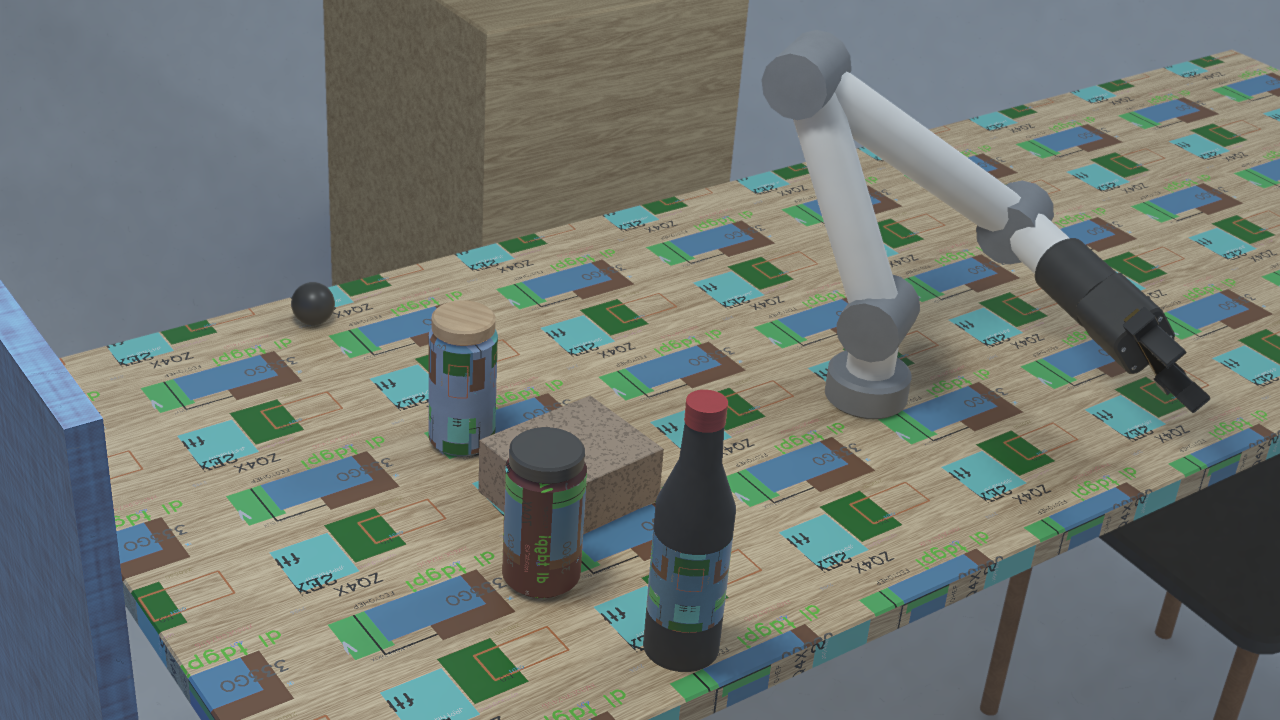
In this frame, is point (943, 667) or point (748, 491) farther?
point (943, 667)

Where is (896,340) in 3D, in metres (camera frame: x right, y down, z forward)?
(0.236, -0.018, 1.598)

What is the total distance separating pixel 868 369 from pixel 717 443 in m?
0.426

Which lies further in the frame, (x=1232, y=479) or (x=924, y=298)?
(x=1232, y=479)

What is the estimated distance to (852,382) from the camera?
1.639 metres

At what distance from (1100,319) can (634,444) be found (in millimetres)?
440

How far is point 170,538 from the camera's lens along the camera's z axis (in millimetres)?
1432

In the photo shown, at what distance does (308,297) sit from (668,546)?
0.577 m

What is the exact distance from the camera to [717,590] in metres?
1.305

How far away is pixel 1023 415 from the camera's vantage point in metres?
1.675

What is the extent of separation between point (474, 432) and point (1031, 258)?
1.826 ft

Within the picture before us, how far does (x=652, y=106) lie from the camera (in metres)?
2.828

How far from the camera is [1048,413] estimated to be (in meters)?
1.681

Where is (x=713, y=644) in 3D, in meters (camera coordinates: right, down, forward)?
(0.057, 0.219, 1.337)

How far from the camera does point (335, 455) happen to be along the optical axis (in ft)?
5.067

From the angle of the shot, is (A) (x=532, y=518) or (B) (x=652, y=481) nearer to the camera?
(A) (x=532, y=518)

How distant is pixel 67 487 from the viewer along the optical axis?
892mm
